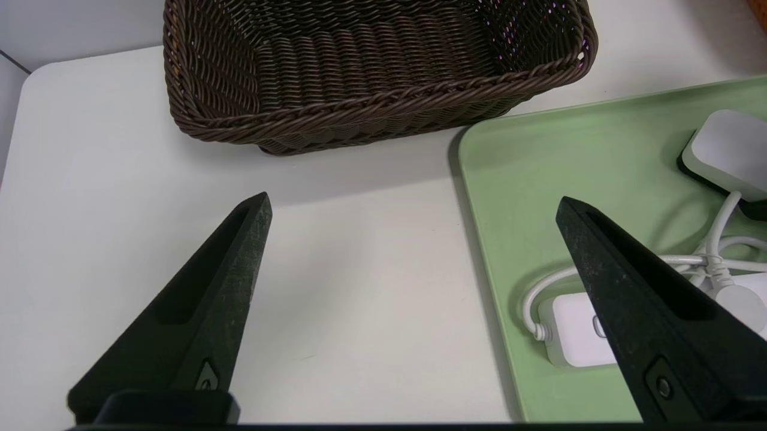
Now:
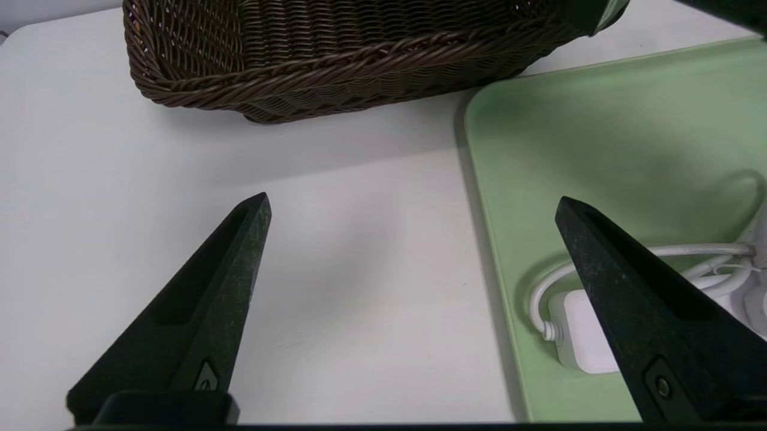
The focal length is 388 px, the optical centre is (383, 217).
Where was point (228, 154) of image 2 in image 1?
[244, 182]
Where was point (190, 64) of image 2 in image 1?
[218, 103]
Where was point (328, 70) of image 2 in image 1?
[347, 112]
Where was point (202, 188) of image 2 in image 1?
[219, 213]
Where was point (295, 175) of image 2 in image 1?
[307, 202]
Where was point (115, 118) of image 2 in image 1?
[135, 149]
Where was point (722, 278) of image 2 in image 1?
hidden
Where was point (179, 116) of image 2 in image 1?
[201, 148]
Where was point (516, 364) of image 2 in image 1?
[512, 368]
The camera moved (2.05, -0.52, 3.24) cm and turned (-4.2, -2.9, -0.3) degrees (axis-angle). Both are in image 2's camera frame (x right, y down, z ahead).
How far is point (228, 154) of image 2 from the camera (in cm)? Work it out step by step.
In image 1: (244, 182)
Lens distortion: small
Corrected for the turn = (244, 182) rotated by (4.2, 2.9, 0.3) degrees = (265, 153)
Disparity in x = 265 - 228 = 37 px
Pixels from centre = 265 - 383 = -118 px
Depth = (focal length * move right - pixels from centre * move ahead) / disparity = (388 * 2.05 - (-118) * 3.24) / 37 = (795.4 - (-382.32)) / 37 = 1177.72 / 37 = 31.8 cm
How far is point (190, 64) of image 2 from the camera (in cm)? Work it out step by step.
In image 1: (218, 103)
Lens distortion: small
Corrected for the turn = (218, 103) rotated by (4.2, 2.9, 0.3) degrees = (238, 73)
Disparity in x = 238 - 190 = 48 px
Pixels from centre = 238 - 383 = -145 px
Depth = (focal length * move right - pixels from centre * move ahead) / disparity = (388 * 2.05 - (-145) * 3.24) / 48 = (795.4 - (-469.8)) / 48 = 1265.2 / 48 = 26.4 cm
